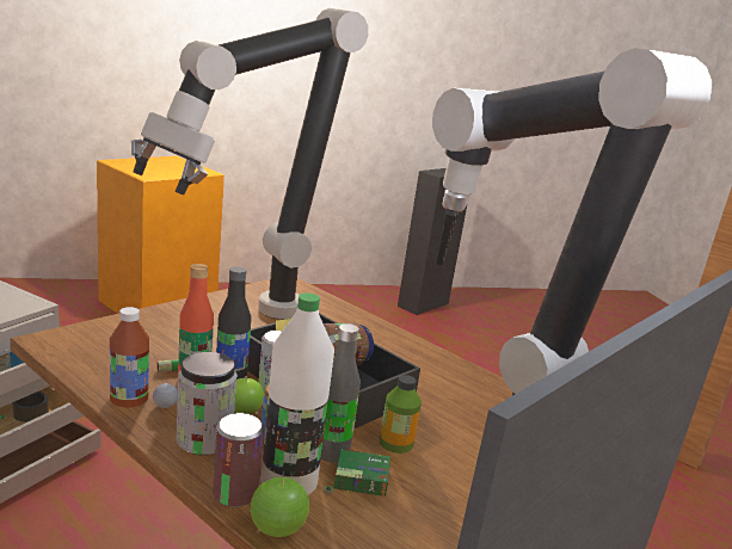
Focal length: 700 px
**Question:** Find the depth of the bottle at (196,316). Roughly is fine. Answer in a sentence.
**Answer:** From where the picture was taken, the bottle at (196,316) is about 4 ft away.

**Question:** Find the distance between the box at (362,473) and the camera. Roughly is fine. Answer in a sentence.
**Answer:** The box at (362,473) sits 4 ft from the camera.

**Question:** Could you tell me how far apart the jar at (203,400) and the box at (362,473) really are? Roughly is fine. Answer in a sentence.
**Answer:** The distance from the jar at (203,400) to the box at (362,473) is 1 ft.

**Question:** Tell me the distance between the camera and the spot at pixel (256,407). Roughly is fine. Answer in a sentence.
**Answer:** The distance between the camera and the spot at pixel (256,407) comes out to 4 ft.

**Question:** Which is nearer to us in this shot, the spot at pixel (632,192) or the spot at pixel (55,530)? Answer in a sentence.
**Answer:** Comparing how far the spot at pixel (632,192) and the spot at pixel (55,530) are from the camera, the nearer is the spot at pixel (632,192).

